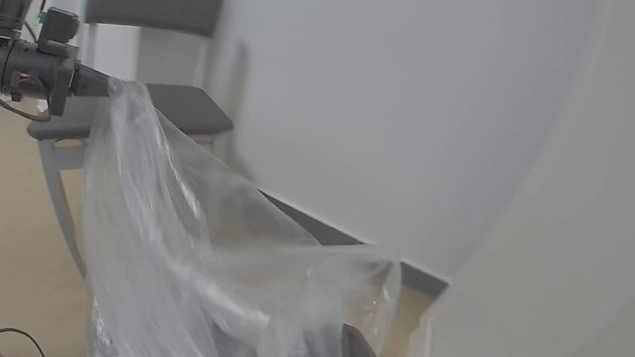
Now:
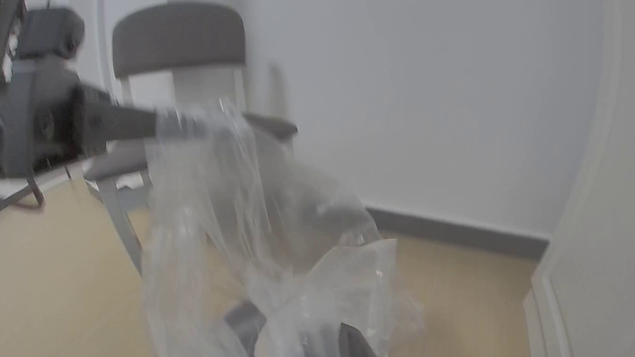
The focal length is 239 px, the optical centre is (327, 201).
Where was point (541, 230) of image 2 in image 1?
[443, 271]
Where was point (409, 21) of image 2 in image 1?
[382, 47]
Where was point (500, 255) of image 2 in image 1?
[404, 283]
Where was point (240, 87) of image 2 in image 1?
[203, 60]
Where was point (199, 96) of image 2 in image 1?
[161, 57]
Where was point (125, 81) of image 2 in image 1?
[93, 27]
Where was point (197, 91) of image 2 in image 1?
[161, 51]
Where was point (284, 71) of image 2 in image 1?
[252, 55]
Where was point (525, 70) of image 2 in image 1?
[473, 128]
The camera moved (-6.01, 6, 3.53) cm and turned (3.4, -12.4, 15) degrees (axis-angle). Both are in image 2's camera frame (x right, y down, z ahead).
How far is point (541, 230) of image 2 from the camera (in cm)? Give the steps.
Match in image 1: (443, 271)
Lens distortion: too large to triangulate
Depth by eye ≈ 60.7 cm
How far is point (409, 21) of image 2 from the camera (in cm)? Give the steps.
Match in image 1: (382, 47)
Lens distortion: too large to triangulate
Depth by eye ≈ 53.5 cm
